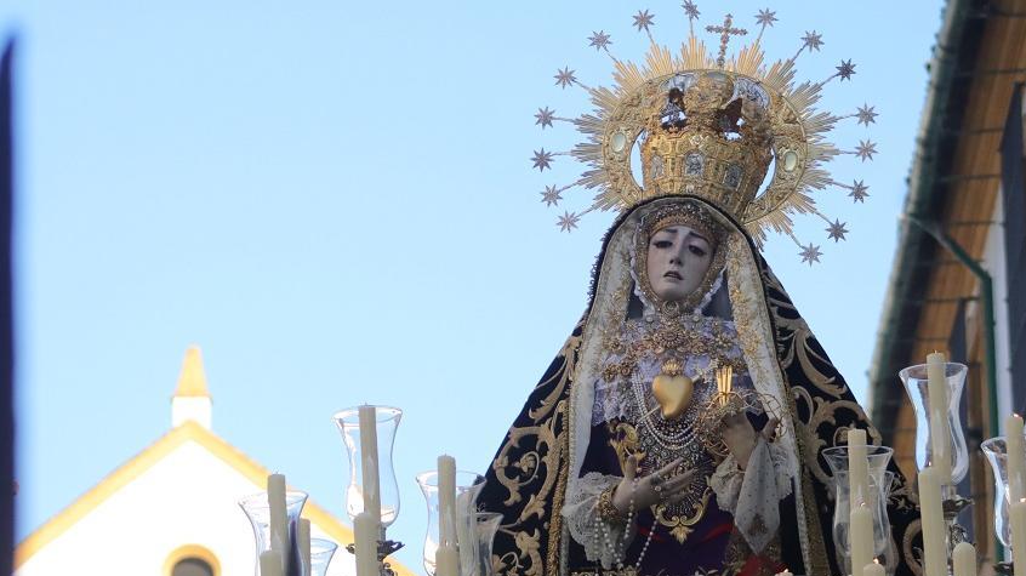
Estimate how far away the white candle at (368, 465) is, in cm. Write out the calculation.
Opposite edges: (367, 405), (372, 518)
True span ≈ 18.7 cm
Apparent span = sqrt((372 - 367)^2 + (518 - 405)^2) = 113 px
Focal length ≈ 4460 px
Depth = focal length * true span / apparent span = 4460 * 18.7 / 113 = 738.1 cm
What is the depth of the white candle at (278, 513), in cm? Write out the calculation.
Opposite edges: (279, 473), (281, 554)
True span ≈ 12.0 cm
Apparent span = sqrt((281 - 279)^2 + (554 - 473)^2) = 81 px
Depth = focal length * true span / apparent span = 4460 * 12.0 / 81 = 660.7 cm
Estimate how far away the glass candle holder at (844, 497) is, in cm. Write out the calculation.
Opposite edges: (843, 445), (849, 574)
True span ≈ 22.5 cm
Apparent span = sqrt((849 - 843)^2 + (574 - 445)^2) = 129 px
Depth = focal length * true span / apparent span = 4460 * 22.5 / 129 = 777.9 cm
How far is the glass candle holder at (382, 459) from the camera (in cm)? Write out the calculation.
Opposite edges: (387, 406), (383, 532)
True span ≈ 21.2 cm
Apparent span = sqrt((387 - 383)^2 + (532 - 406)^2) = 126 px
Depth = focal length * true span / apparent span = 4460 * 21.2 / 126 = 750.4 cm
